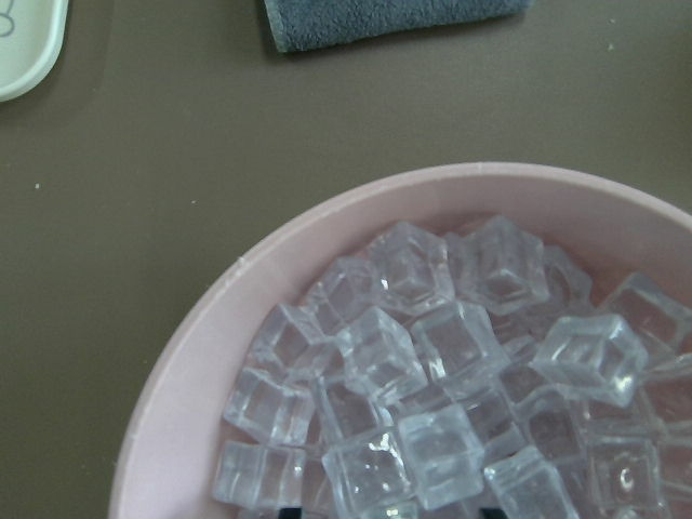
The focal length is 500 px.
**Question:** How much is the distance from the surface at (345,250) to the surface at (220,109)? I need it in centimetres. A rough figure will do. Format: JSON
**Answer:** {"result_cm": 12}

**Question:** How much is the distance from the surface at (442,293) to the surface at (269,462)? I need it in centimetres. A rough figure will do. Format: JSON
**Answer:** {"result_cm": 8}

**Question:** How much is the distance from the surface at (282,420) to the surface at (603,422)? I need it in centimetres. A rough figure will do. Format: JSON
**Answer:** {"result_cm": 11}

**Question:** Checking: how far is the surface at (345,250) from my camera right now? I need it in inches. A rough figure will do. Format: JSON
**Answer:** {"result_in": 7}

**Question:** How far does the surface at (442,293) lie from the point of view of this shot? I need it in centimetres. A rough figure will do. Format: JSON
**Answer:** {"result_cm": 17}

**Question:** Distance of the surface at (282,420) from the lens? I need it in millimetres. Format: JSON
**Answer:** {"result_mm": 175}

